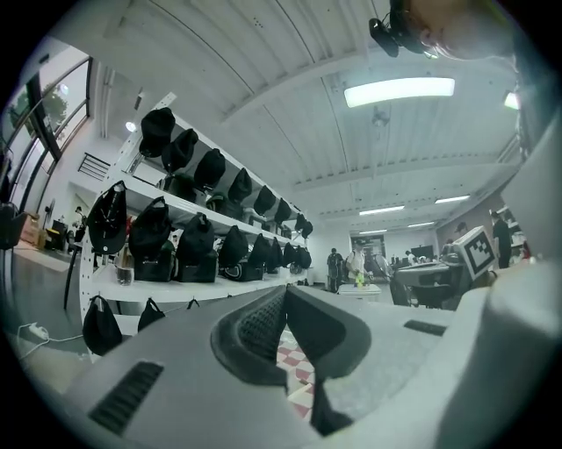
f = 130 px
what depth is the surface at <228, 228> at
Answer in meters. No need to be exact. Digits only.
0.84
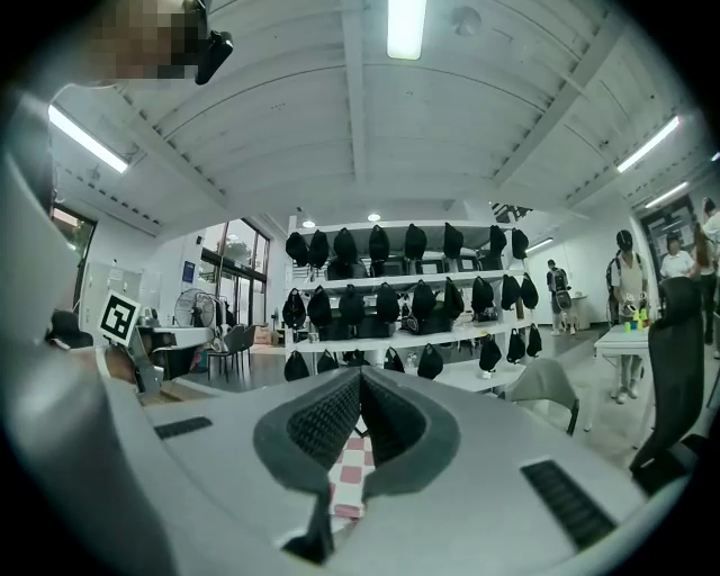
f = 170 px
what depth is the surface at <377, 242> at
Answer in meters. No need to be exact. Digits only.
1.10
